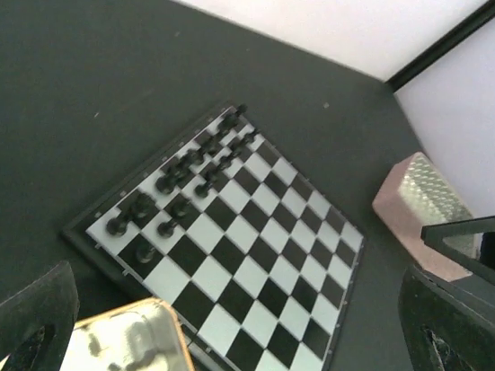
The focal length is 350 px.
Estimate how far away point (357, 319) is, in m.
0.428
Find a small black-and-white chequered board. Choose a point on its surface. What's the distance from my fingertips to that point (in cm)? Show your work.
Where the fingertips would meet: pixel (239, 287), depth ~ 9.6 cm
Small black-and-white chequered board: pixel (254, 271), depth ~ 36.3 cm
Forward = object depth - fingertip depth = 36.3 - 9.6 = 26.7 cm
Right of the fingertips ~ 1.8 cm
Down from the fingertips ~ 7.6 cm
Total distance = sqrt(forward**2 + right**2 + down**2) = sqrt(26.7**2 + 1.8**2 + 7.6**2) = 27.8 cm
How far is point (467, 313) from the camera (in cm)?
6.8
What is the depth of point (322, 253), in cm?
42.9
